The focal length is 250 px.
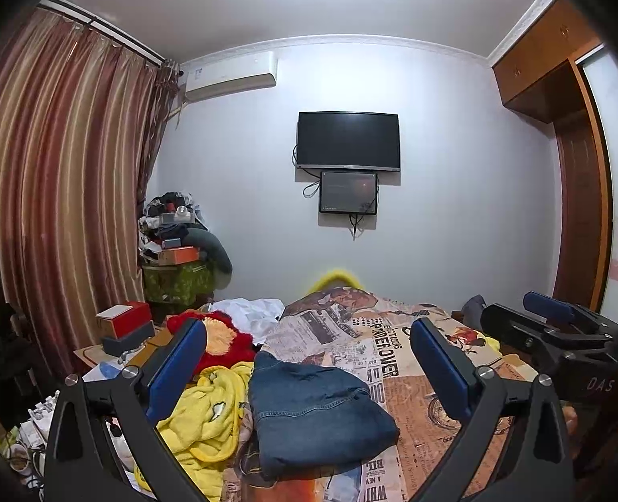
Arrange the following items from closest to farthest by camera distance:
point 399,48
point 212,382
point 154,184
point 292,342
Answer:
point 212,382 < point 292,342 < point 399,48 < point 154,184

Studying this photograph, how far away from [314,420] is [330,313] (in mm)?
586

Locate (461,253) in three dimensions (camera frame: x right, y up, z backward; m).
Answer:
(1.179, -0.022, -1.638)

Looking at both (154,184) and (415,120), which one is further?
(154,184)

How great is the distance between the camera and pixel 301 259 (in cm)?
184.1

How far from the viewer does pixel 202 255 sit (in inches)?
67.01

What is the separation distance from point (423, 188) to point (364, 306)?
1.135 m

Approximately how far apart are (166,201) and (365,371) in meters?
1.884

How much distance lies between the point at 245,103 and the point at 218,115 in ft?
0.895

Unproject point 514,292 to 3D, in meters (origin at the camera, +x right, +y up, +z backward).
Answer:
(1.816, -0.365, -1.585)

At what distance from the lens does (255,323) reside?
89.6cm

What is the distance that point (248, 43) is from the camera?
5.244 feet

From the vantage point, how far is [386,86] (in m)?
1.545

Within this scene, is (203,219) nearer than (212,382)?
No

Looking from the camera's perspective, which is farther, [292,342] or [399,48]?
[399,48]

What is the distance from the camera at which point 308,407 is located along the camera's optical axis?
409mm

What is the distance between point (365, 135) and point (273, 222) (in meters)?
0.937

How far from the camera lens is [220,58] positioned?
165.2 centimetres

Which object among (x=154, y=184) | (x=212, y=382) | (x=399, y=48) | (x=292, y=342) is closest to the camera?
(x=212, y=382)

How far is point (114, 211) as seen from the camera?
4.330 ft

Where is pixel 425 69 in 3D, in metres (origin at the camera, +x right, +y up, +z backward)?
(0.979, 1.520, -1.462)

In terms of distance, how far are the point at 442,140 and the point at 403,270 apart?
1.055 m

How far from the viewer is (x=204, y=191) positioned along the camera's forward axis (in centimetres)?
188.8
